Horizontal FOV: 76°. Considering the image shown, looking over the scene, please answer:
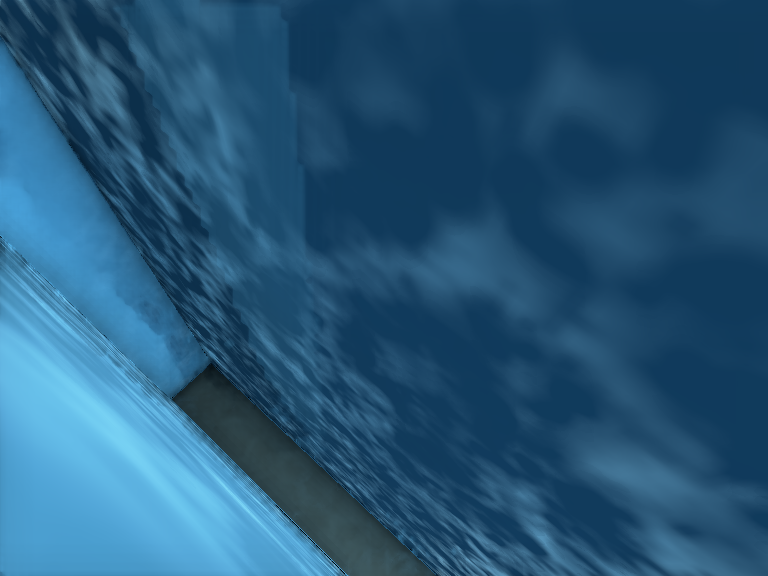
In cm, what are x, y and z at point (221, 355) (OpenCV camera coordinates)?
(-26.3, 10.9, 79.6)

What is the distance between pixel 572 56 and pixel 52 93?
0.43m

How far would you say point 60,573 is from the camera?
0.065 ft

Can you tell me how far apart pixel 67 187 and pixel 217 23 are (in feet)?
1.39

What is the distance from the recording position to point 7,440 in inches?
1.08

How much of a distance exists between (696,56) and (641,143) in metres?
0.02

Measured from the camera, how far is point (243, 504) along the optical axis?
5.92 inches

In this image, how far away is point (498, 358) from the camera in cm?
19.6

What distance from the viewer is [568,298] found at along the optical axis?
5.67 inches

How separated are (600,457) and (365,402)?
0.701ft

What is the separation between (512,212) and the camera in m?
0.14

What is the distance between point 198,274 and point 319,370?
16.6 cm

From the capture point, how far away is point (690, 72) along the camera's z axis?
8.4cm

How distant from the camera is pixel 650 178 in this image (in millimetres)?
102

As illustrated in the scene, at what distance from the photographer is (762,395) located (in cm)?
12.0

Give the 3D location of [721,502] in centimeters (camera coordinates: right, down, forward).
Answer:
(11.0, 7.0, 16.1)

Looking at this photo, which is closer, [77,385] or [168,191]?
[77,385]

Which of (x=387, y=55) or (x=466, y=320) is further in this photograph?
(x=466, y=320)

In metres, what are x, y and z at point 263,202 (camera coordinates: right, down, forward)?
(-0.061, -0.043, 0.249)

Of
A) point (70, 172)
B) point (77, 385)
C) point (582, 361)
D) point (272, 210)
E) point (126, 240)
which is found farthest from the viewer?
point (126, 240)

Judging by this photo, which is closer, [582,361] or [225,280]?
[582,361]

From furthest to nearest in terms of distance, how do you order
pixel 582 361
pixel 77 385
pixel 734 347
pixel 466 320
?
pixel 466 320 → pixel 582 361 → pixel 734 347 → pixel 77 385
